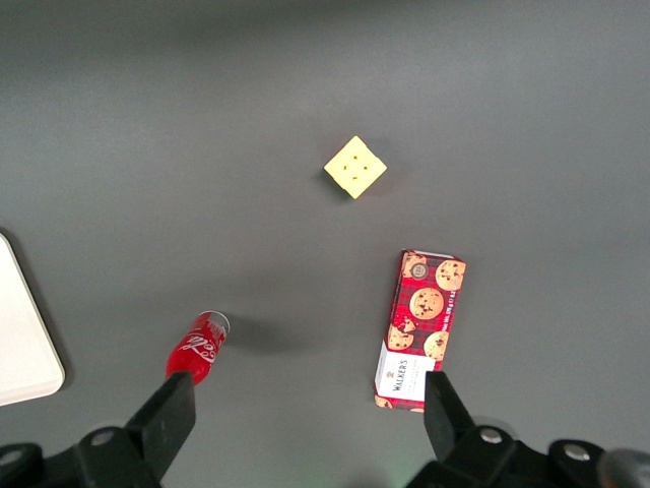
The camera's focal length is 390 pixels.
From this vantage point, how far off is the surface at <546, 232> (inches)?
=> 22.6 inches or so.
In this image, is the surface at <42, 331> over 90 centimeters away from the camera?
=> nope
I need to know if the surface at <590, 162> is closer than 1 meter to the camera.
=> yep
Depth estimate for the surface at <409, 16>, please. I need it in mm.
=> Roughly 501 millimeters from the viewpoint.
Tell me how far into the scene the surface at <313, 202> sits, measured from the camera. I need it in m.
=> Roughly 0.551 meters.
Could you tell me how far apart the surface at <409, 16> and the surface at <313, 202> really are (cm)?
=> I'd say 27.2 centimeters.
